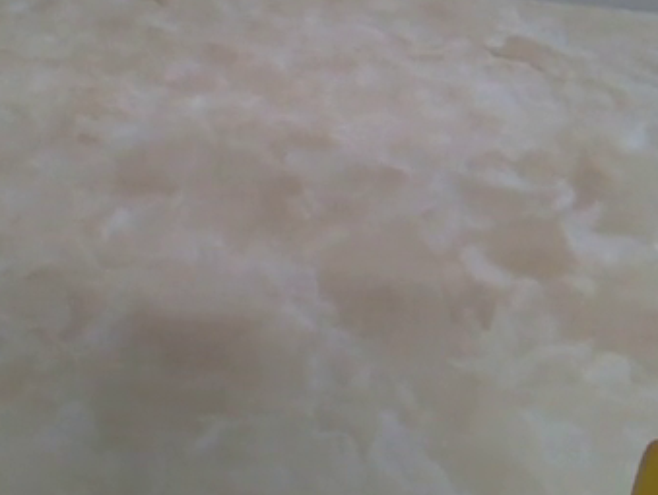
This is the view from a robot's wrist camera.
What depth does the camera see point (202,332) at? The scene depth at point (202,332) is 294 mm.
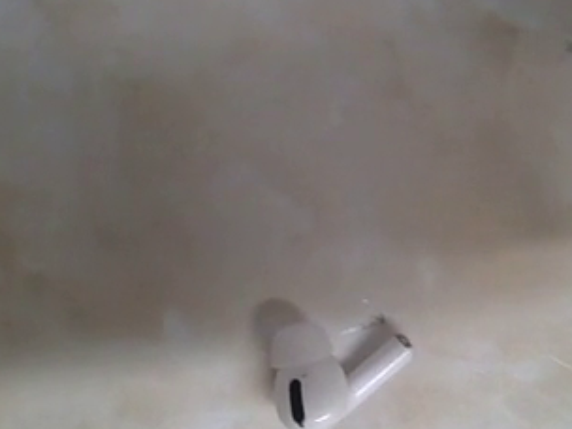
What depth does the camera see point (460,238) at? The scene depth at point (460,238) is 171 mm.
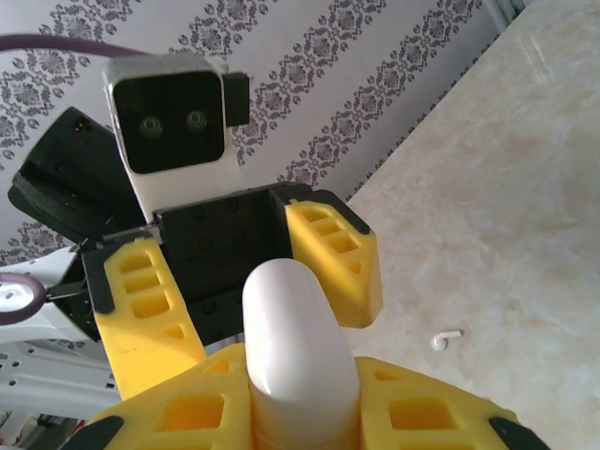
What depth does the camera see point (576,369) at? The scene depth at point (576,369) is 316 mm.
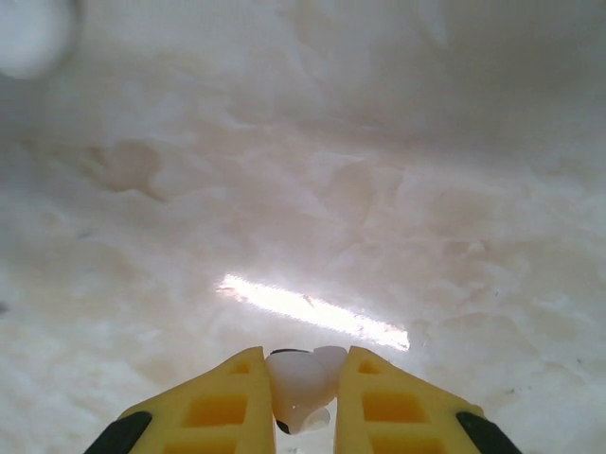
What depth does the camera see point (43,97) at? The scene depth at point (43,97) is 173 mm.
